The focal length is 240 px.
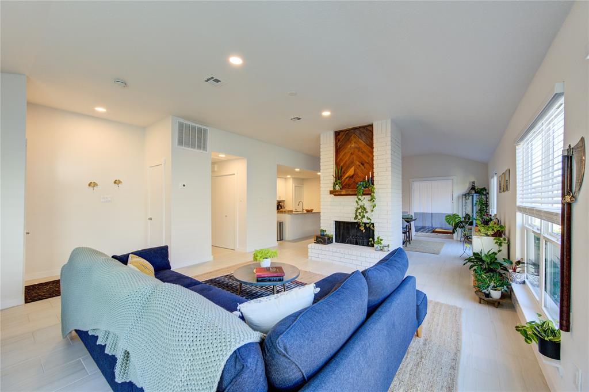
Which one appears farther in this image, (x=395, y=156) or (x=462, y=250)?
(x=462, y=250)

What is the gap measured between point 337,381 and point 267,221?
5.49 meters

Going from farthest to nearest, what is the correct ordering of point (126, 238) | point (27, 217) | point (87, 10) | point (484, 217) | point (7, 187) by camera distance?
point (484, 217) → point (126, 238) → point (27, 217) → point (7, 187) → point (87, 10)

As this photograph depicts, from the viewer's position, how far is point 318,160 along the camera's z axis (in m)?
8.26

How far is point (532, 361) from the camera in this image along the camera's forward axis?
6.33 feet

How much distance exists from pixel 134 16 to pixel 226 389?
8.51 feet

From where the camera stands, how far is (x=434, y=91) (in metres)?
3.02

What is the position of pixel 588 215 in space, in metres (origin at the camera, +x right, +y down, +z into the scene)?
(1.50, 0.10, 1.22)

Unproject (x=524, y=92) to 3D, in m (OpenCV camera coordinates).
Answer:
(2.66, -1.20, 2.77)

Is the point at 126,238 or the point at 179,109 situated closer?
the point at 179,109

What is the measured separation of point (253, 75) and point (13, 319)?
3.81m

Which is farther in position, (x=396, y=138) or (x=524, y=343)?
(x=396, y=138)

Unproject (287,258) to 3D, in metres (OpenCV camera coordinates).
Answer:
(-0.14, 1.36, 5.19)

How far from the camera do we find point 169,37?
2166 millimetres

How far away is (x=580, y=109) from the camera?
4.44 feet

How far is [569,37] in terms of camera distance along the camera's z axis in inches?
61.7

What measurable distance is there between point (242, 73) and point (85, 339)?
2860 mm

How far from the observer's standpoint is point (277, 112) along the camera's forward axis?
405cm

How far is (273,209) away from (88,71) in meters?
4.48

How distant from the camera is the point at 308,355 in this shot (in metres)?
0.91

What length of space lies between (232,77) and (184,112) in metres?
1.72

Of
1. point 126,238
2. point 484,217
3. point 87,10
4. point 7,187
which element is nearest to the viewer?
point 87,10

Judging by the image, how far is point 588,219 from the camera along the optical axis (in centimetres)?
123
